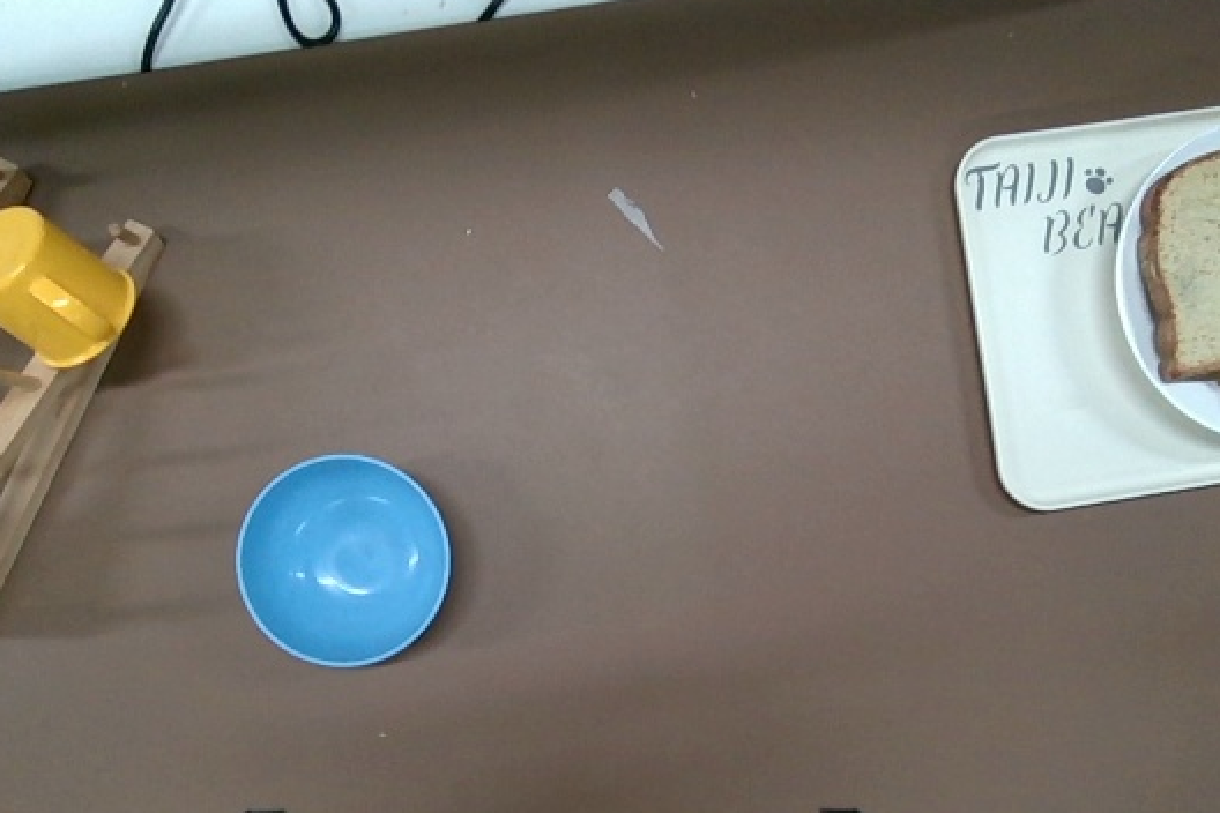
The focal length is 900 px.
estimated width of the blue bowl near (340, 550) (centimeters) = 13.4
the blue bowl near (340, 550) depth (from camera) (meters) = 0.600
